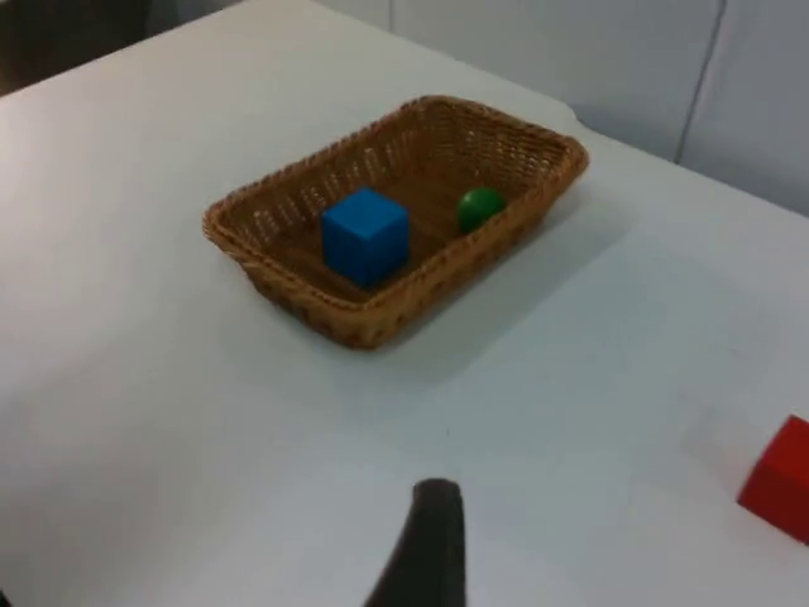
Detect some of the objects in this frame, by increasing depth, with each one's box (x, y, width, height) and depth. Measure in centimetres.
red cube: [738, 416, 71, 128]; 45.3 cm
blue cube: [321, 188, 89, 100]; 57.4 cm
green ball: [458, 187, 48, 47]; 63.1 cm
brown wicker basket: [204, 96, 384, 253]; 74.4 cm

